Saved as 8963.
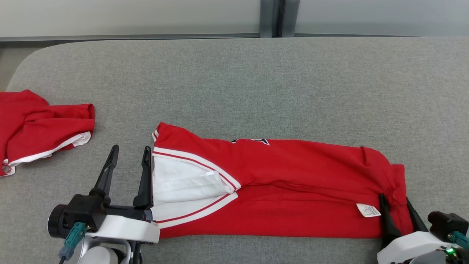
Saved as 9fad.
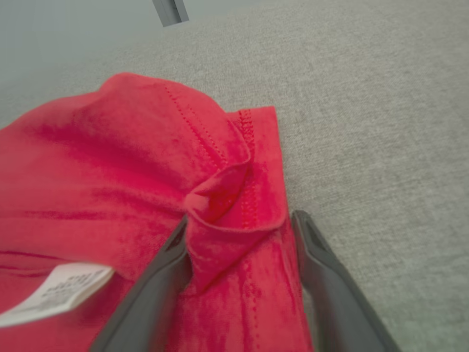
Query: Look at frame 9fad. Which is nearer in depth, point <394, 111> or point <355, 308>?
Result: point <355, 308>
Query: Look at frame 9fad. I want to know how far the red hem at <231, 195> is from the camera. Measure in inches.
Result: 3.9 inches
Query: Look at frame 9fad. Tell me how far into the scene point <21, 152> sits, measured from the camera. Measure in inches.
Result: 5.7 inches
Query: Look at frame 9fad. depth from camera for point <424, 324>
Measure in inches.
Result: 2.5 inches
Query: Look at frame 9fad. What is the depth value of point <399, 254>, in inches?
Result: 3.0 inches
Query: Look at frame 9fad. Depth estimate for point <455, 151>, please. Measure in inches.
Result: 3.6 inches
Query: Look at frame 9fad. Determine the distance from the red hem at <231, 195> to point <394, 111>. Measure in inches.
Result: 3.3 inches
